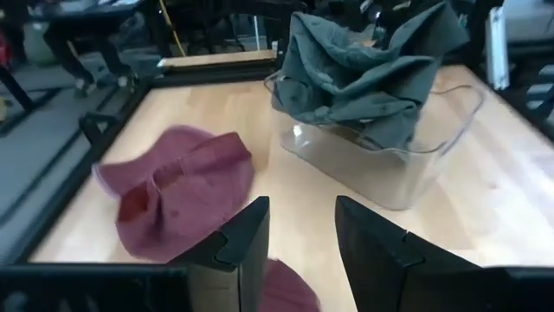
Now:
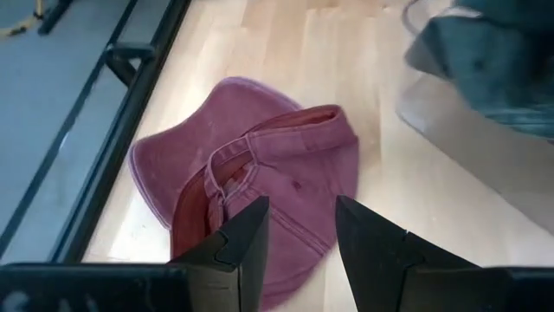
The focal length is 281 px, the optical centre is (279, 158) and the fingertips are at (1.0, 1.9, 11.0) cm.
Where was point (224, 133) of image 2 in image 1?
[164, 161]
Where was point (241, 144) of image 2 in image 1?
[175, 163]
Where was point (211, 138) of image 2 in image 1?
[155, 165]
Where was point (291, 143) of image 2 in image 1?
[208, 158]
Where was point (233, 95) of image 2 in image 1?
[173, 138]
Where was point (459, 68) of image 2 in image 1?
[284, 100]
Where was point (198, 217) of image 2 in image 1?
[140, 205]
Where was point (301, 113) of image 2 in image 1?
[214, 139]
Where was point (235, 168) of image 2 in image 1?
[170, 179]
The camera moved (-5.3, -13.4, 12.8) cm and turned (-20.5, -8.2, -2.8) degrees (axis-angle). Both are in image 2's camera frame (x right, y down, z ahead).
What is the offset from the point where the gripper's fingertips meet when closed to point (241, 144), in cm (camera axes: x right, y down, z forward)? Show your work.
Match in image 1: (175, 163)
Lens distortion: small
With the camera's turn undone = (175, 163) rotated by (20.5, 8.2, 2.8) degrees = (217, 56)
Shift in y = 56 - 144 = -88 px
Pixels from centre = 56 - 158 = -102 px
Depth = (focal length × move down - pixels from centre × move ahead) / shift = (281 × (-13.4) - (-102) × 12.8) / (-88) = (-3765.4 - (-1305.6)) / (-88) = -2459.8 / (-88) = 28.0 cm
Right of the camera = (x - centre x) × depth / focal length = (241 - 279) × 28.0 / 281 = -3.8 cm
Down from the camera = (y - centre y) × depth / focal length = (144 - 158) × 28.0 / 281 = -1.4 cm
From the fingertips = (right, down, depth) - fingertips = (-3.8, -1.4, 28.0) - (1.0, 1.9, 11.0) = (-4.8, -3.3, 17.0) cm
Between the fingers? no
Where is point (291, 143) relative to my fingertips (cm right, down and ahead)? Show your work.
Match in image 1: (208, 158)
Lens distortion: small
With the camera's turn undone = (208, 158) rotated by (20.5, 8.2, 2.8) degrees = (249, 51)
Shift in y = 51 - 143 = -92 px
Pixels from centre = 51 - 158 = -107 px
Depth = (focal length × move down - pixels from centre × move ahead) / shift = (281 × (-13.4) - (-107) × 12.8) / (-92) = (-3765.4 - (-1369.6)) / (-92) = -2395.8 / (-92) = 26.0 cm
Right of the camera = (x - centre x) × depth / focal length = (291 - 279) × 26.0 / 281 = 1.1 cm
Down from the camera = (y - centre y) × depth / focal length = (143 - 158) × 26.0 / 281 = -1.4 cm
From the fingertips = (right, down, depth) - fingertips = (1.1, -1.4, 26.0) - (1.0, 1.9, 11.0) = (0.1, -3.3, 15.0) cm
Between the fingers? no
